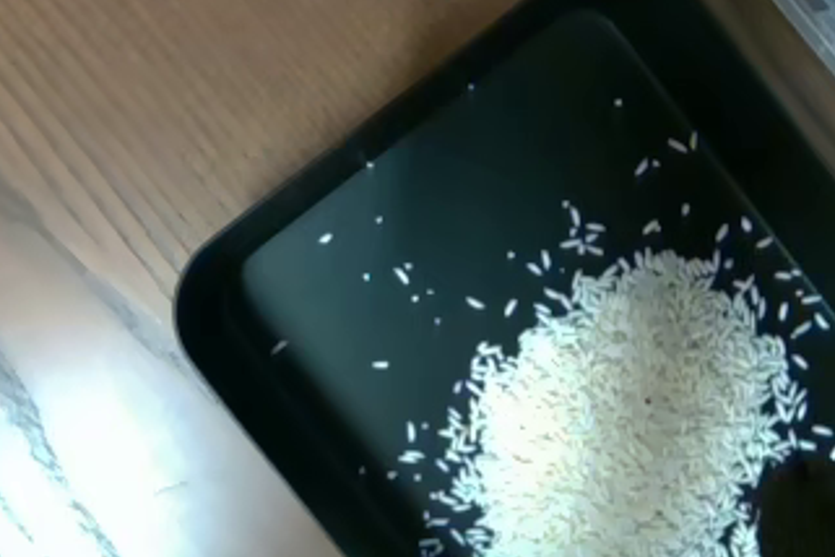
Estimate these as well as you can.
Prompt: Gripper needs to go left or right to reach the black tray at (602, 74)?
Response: From what I can see, right.

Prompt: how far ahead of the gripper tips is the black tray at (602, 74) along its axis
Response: About 21.0 centimeters along the axis.

